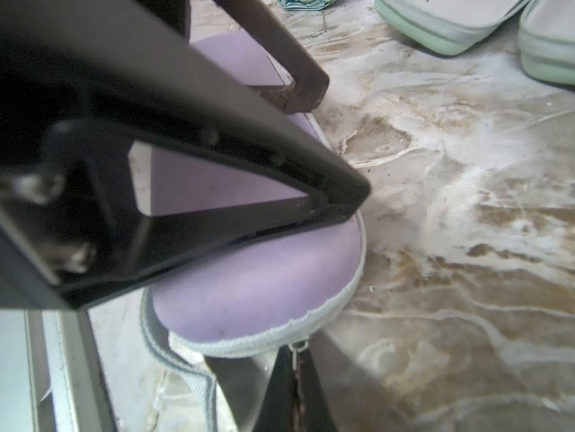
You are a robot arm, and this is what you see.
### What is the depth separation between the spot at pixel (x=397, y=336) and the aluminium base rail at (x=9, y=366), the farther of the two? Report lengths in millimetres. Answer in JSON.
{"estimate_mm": 39}

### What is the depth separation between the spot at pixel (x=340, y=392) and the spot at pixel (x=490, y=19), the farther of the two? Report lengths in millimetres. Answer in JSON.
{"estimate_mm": 52}

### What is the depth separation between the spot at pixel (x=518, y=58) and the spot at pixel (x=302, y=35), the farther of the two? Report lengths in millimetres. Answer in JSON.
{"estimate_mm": 73}

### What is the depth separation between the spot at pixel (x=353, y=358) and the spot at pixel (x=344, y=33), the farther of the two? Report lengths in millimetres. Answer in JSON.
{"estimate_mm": 106}

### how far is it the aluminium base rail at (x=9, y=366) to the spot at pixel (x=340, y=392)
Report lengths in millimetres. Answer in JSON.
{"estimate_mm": 173}

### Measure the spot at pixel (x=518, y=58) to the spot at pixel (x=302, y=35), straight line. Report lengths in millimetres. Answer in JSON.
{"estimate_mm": 159}

